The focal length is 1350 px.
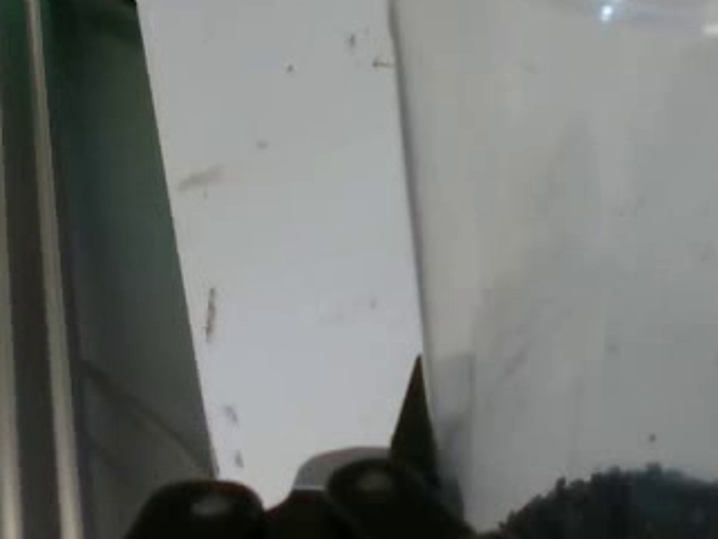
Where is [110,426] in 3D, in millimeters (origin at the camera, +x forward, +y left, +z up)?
(667, 120, -76)

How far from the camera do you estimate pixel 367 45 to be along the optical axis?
1.410ft

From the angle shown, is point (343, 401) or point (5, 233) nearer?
point (343, 401)

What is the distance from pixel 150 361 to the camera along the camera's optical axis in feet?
2.409

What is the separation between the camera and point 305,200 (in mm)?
424

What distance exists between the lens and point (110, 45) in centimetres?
90.1

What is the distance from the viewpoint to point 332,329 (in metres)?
0.395

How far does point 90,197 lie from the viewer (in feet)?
2.544

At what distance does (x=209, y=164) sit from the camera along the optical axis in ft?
1.522

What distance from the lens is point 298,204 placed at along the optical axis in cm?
42.4

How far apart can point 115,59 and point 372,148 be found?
520 mm

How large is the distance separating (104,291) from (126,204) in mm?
83

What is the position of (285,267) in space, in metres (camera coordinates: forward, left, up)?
(0.419, 0.023, 0.001)

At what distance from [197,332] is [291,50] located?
101mm

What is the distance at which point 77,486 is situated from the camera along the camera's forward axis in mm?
539

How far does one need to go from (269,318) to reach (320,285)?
0.021m

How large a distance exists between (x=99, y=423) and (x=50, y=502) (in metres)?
0.134

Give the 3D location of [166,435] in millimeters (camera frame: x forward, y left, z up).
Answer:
(705, 99, -85)

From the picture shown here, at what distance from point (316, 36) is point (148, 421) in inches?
11.97

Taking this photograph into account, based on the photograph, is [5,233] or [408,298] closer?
[408,298]
